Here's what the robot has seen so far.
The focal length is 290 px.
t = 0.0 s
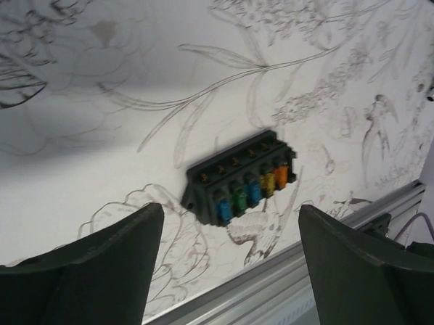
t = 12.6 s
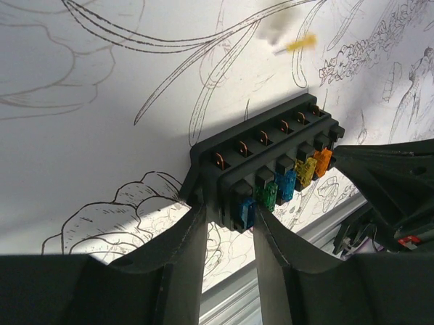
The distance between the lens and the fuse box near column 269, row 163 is 5.8 inches.
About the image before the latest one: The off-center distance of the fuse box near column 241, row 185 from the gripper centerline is 0.5 inches right.
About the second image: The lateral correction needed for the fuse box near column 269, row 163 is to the right.
